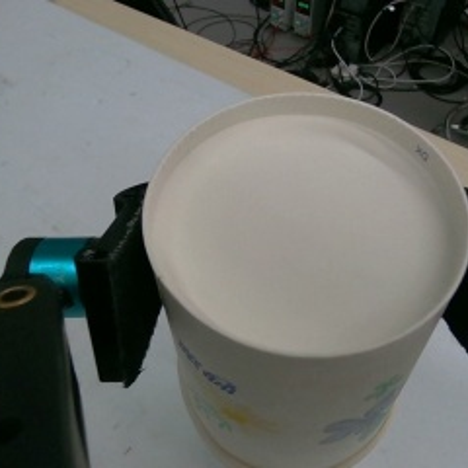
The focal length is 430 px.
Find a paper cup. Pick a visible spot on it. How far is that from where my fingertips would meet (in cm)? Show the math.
Where the fingertips would meet: at (292, 258), depth ≈ 11.2 cm
Paper cup: at (309, 219), depth ≈ 8.9 cm
Ahead = object depth - fingertip depth = 8.9 - 11.2 = -2.3 cm
Right of the fingertips ≈ 0.2 cm
Down from the fingertips ≈ -0.9 cm
Straight-line distance = sqrt(ahead^2 + right^2 + down^2) = sqrt((-2.3)^2 + 0.2^2 + (-0.9)^2) = 2.5 cm
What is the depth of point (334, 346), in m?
0.075
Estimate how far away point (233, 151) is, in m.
0.100
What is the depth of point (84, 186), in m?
0.337
